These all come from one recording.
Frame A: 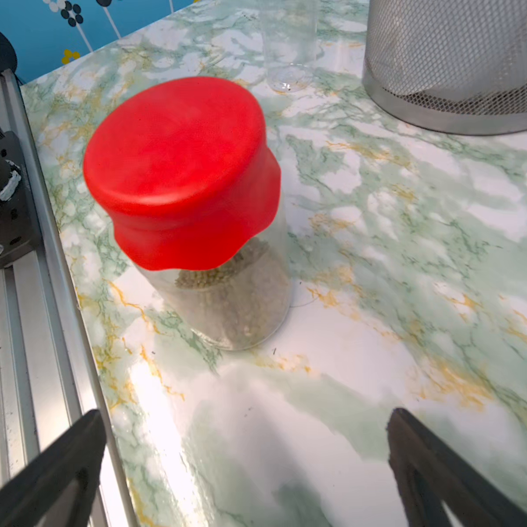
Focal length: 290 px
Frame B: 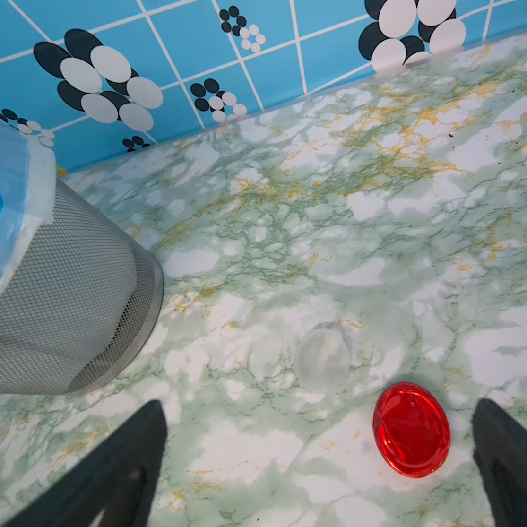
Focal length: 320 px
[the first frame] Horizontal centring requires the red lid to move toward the right.
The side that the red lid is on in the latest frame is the right.
